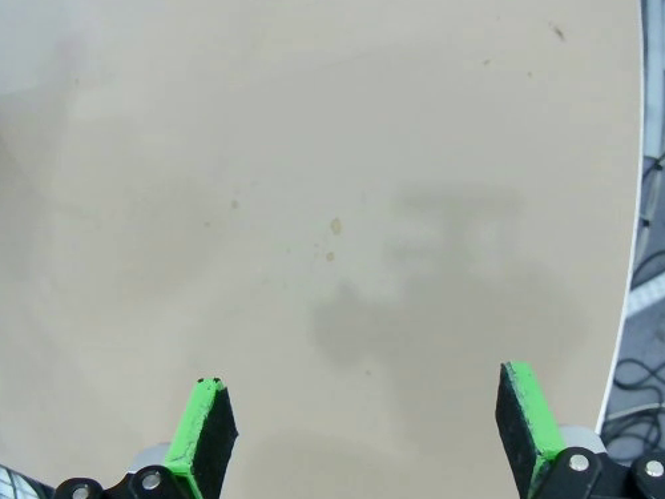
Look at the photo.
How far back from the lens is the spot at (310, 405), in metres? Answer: about 0.355 m
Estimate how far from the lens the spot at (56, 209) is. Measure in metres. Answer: about 0.374 m
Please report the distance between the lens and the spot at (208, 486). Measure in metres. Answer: about 0.108 m
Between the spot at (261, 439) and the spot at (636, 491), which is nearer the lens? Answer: the spot at (636, 491)
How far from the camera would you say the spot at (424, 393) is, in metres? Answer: about 0.345 m
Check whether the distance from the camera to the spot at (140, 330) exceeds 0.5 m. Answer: no
